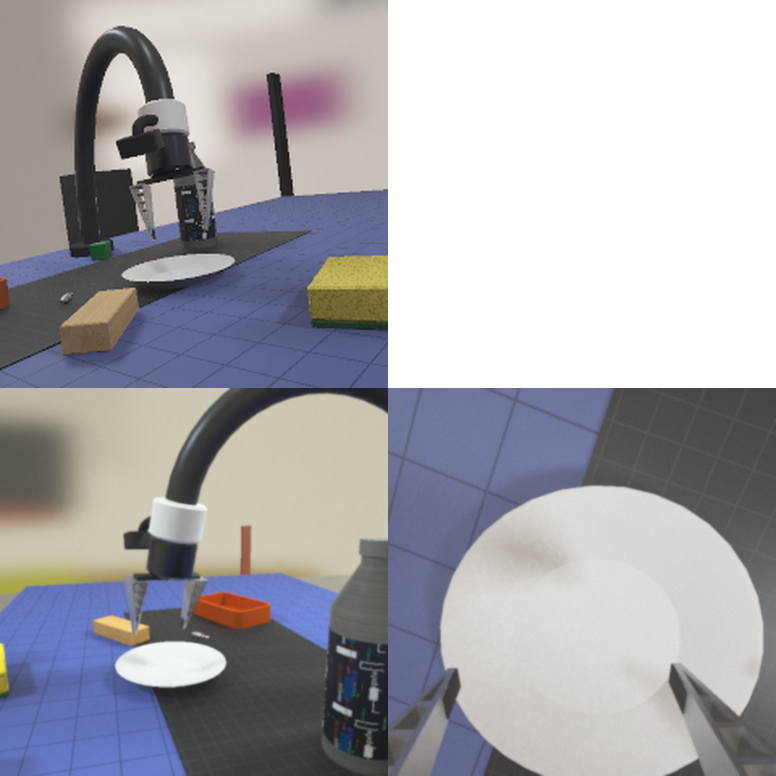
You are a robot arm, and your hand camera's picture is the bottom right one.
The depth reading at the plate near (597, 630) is 16.8 centimeters.
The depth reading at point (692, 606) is 15.9 centimeters.
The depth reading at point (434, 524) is 16.4 centimeters.
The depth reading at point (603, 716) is 17.8 centimeters.
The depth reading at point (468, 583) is 15.3 centimeters.
